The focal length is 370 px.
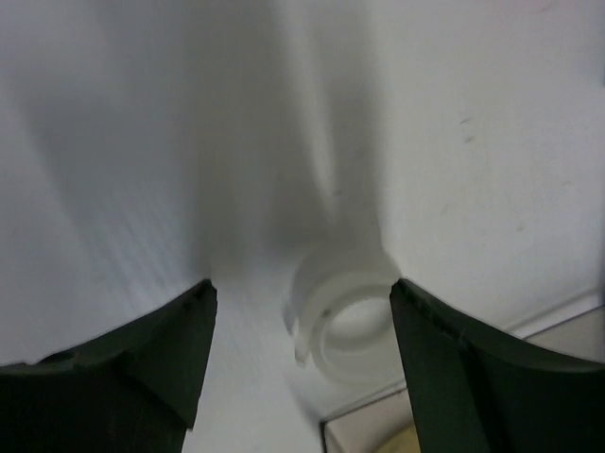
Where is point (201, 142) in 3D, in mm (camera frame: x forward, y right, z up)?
(134, -38, 31)

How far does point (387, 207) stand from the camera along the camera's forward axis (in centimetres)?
15.4

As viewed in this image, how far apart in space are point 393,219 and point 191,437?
148 mm

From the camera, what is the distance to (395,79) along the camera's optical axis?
136 millimetres

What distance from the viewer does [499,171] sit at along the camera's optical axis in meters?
0.156

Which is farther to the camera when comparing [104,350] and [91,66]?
[91,66]

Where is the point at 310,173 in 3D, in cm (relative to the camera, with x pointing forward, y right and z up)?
(14.4, 0.1, 2.2)

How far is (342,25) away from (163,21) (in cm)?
5.9

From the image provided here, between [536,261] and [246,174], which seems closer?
[246,174]

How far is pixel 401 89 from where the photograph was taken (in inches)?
5.40

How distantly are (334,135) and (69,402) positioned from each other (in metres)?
0.114

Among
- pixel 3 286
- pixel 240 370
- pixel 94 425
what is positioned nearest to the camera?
pixel 94 425

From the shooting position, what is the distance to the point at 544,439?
58 mm

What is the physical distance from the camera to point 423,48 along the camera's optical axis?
13.3cm

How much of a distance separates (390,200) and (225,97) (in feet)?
0.248

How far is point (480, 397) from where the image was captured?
73 millimetres

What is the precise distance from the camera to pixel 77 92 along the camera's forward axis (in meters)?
0.122
